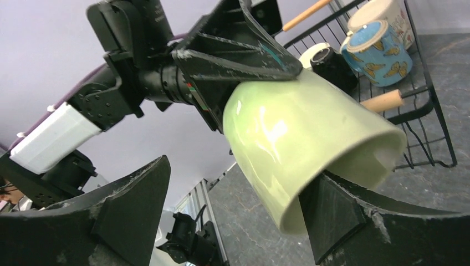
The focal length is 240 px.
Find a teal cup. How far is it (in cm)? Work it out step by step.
Pixel: (376, 55)
Opposite edges: (359, 29), (393, 83)
Size in the image = sqrt((393 - 359)^2 + (83 - 29)^2) = 64 px
Actual size: about 13.4 cm
Depth = focal length * actual size / size in the image = 240 * 13.4 / 64 = 50.2 cm
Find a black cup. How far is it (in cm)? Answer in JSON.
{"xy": [330, 66], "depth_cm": 54.9}
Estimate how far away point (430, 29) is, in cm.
55.9
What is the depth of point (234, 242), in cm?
56.9
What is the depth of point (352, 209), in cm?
7.6
